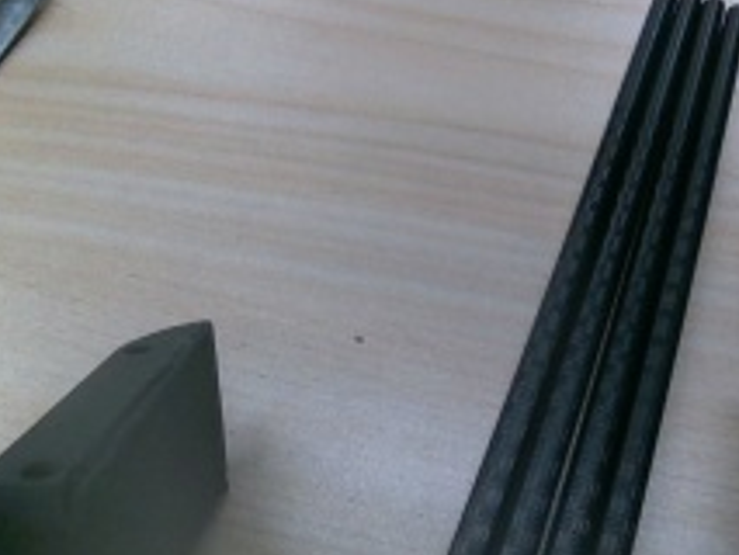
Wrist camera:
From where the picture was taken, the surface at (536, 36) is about 15 centimeters away.
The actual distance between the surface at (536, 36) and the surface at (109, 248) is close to 9 centimeters.
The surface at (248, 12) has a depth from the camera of 16 centimeters.
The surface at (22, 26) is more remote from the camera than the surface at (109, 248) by 3 centimeters.
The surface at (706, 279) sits 11 centimeters from the camera.
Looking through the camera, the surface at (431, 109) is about 14 centimeters away.
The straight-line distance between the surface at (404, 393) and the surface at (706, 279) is 5 centimeters.
